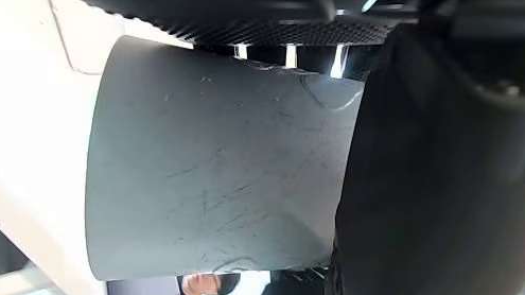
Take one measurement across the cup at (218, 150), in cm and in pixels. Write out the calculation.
Actual size ≈ 5.9 cm
Opposite edges: (195, 271), (236, 60)
Size in pixels = √((236 − 195)² + (271 − 60)²) = 215 px
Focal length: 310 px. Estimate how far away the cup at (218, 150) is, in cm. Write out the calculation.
Depth = focal length × actual size / size in pixels = 310 × 5.9 / 215 = 8.5 cm
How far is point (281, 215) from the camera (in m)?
0.08
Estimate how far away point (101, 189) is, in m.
0.08
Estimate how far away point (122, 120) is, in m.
0.08
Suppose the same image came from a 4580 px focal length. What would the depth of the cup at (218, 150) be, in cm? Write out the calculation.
Depth = focal length × actual size / size in pixels = 4580 × 5.9 / 215 = 125.7 cm
